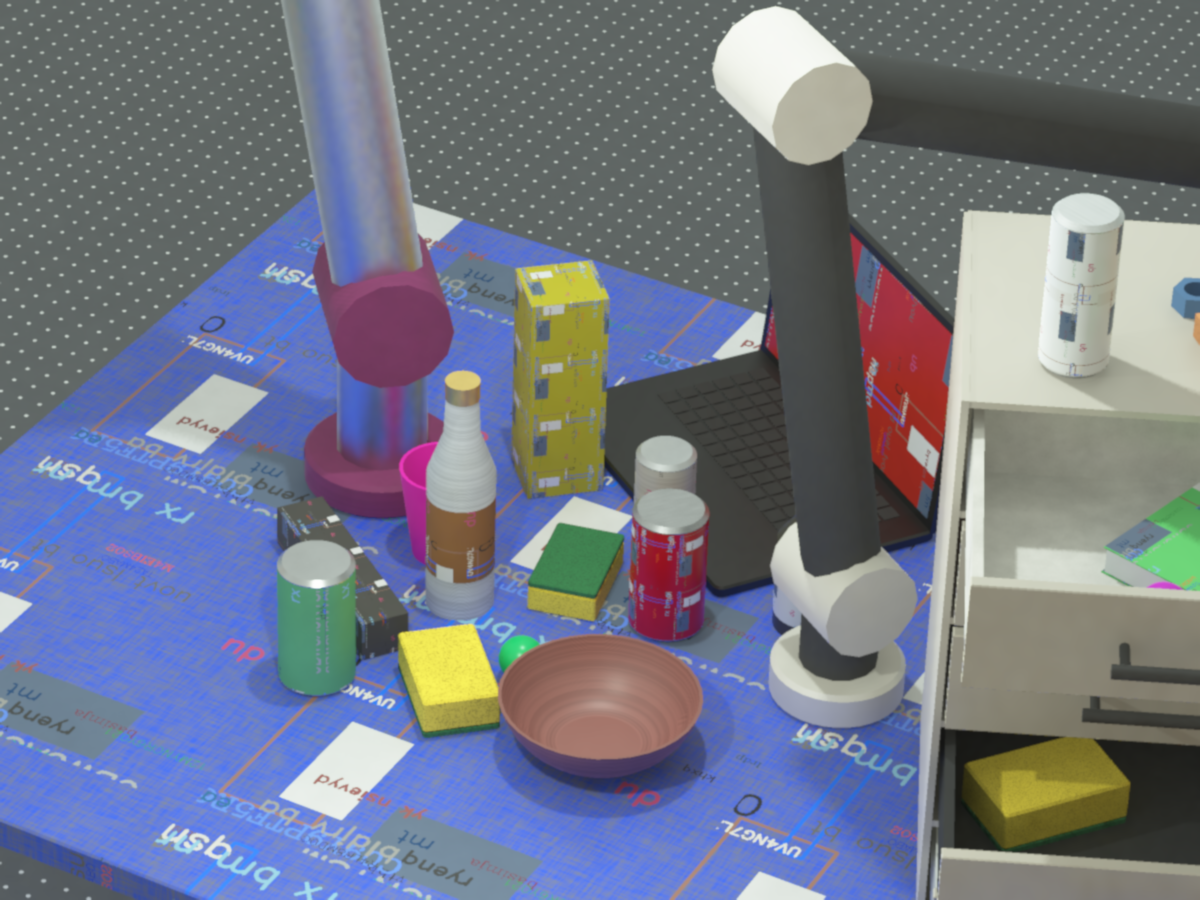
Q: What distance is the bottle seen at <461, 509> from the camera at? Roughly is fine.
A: 13 ft
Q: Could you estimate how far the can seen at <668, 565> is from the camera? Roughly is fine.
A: 13 ft
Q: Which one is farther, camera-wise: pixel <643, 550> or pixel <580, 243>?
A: Pixel <580, 243>
